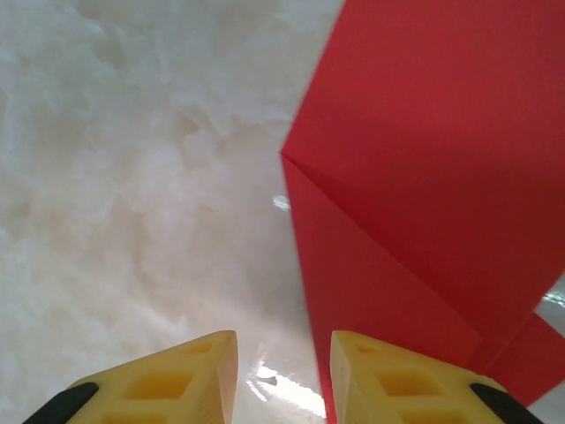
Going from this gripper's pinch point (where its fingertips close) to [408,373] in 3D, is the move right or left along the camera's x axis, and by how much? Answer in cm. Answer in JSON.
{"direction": "right", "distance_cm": 2.5}

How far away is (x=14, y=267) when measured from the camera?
0.18 m

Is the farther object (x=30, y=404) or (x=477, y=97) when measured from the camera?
(x=30, y=404)

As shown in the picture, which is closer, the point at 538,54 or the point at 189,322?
the point at 538,54

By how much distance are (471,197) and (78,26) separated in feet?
0.65

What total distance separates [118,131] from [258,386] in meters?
0.13

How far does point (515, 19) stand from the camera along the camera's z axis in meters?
0.10

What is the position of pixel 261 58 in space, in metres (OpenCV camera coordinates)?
(-0.008, -0.062, 0.137)

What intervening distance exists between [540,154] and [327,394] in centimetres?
10.3

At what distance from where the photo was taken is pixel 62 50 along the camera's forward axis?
0.18 m

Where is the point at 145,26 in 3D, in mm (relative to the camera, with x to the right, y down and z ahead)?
(-64, -88, 159)

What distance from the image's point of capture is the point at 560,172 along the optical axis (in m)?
0.10

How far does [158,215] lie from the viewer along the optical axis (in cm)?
15.2

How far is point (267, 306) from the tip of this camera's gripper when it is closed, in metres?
0.04

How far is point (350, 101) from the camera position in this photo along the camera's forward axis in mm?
123

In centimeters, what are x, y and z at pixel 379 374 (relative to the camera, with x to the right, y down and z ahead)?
(1.9, 3.1, 6.9)

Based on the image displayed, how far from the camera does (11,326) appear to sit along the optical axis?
183 mm

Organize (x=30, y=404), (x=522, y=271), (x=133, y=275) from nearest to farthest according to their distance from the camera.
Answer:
(x=522, y=271) < (x=133, y=275) < (x=30, y=404)

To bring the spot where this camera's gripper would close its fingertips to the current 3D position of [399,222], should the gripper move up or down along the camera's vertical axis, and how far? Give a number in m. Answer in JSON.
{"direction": "up", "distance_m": 0.033}

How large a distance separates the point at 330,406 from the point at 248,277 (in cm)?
5.5

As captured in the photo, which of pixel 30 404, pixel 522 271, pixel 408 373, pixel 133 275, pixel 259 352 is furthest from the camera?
pixel 30 404

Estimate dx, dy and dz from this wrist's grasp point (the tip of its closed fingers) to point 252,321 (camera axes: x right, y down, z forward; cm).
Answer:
(-1.2, 0.6, 4.1)

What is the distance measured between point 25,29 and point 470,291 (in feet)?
0.82

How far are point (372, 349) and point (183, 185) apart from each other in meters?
0.10

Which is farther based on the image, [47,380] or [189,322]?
[47,380]

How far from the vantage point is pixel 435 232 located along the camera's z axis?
0.11 meters

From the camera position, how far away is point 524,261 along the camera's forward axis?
100mm
